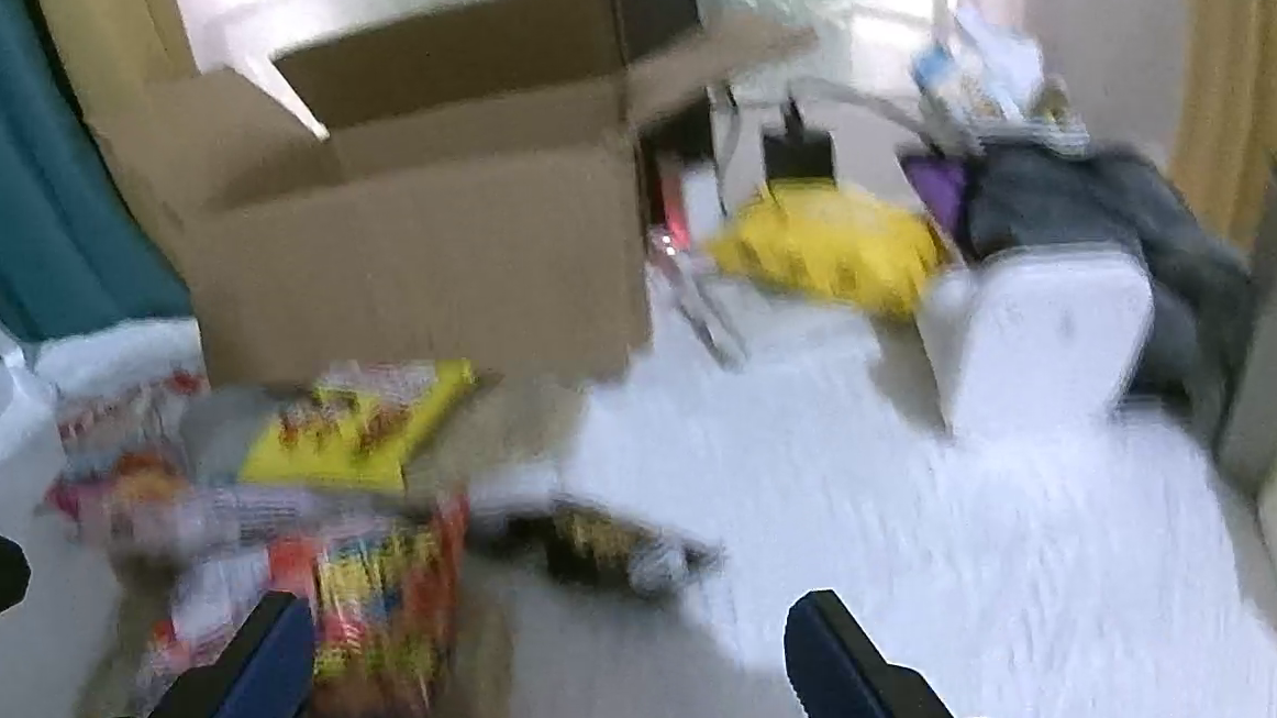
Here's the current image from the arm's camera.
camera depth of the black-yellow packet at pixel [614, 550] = 0.245m
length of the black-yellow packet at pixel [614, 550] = 0.087m
